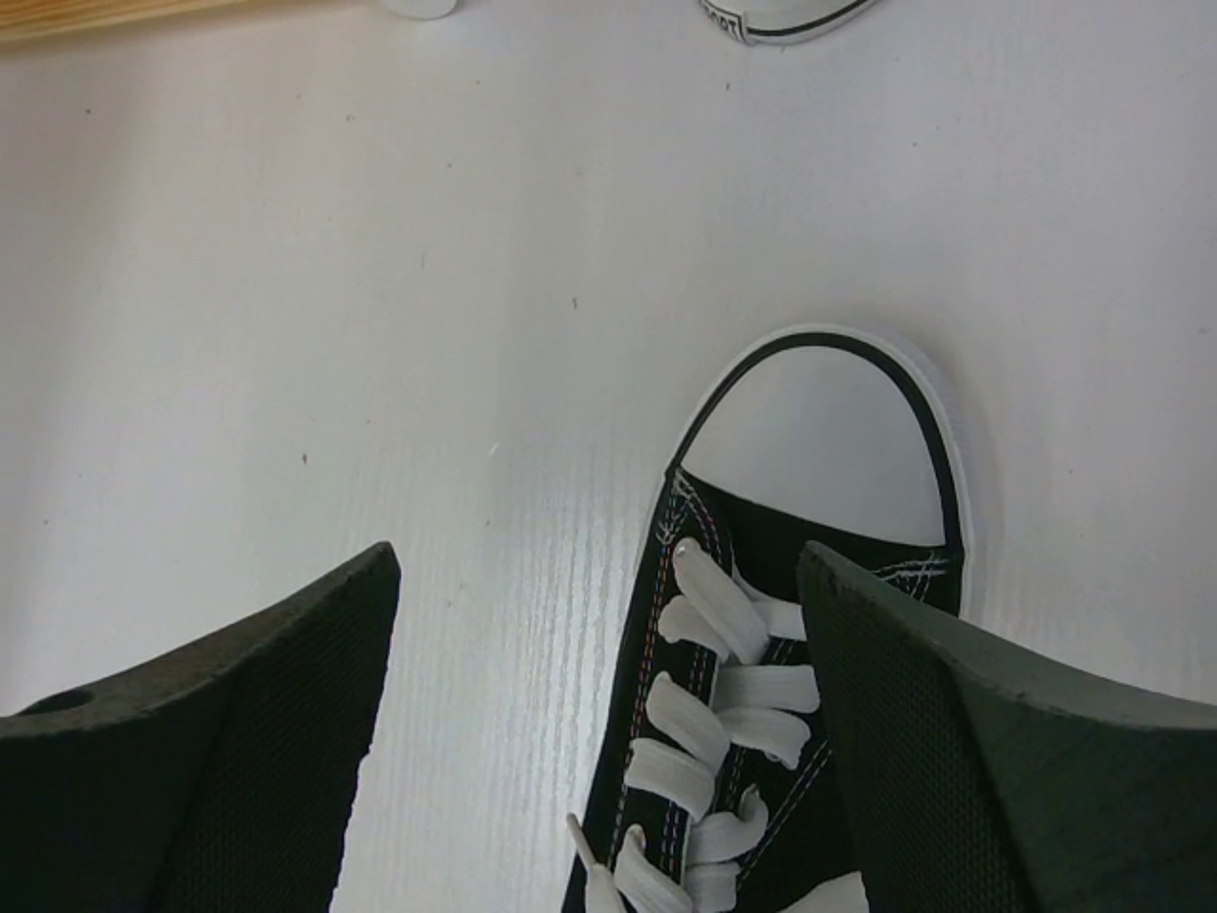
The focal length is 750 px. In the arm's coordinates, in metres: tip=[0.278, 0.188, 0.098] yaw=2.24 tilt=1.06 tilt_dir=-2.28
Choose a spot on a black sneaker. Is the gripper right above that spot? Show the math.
Black sneaker: at (822, 442)
Spot straight below the gripper: (656, 566)
Gap right in the picture ≈ 0.044 m
Gap up in the picture ≈ 0.029 m
Picture right, in the arm's axes = (cos(yaw), sin(yaw)) = (cos(2.24), sin(2.24)) = (-0.620, 0.784)
Picture up, in the arm's axes = (-sin(yaw), cos(yaw)) = (-0.784, -0.620)
Move = gap right × picture right + gap up × picture up = 0.044 × (-0.620, 0.784) + 0.029 × (-0.784, -0.620) = (-0.050, 0.017) m
Target = tip + move = (0.278, 0.188) + (-0.050, 0.017) = (0.228, 0.205) m
Distance to move = √((-0.050)² + 0.017²) = 0.053 m
Lined up (within 0.02 m)? 0.053 ≥ 0.02, so no
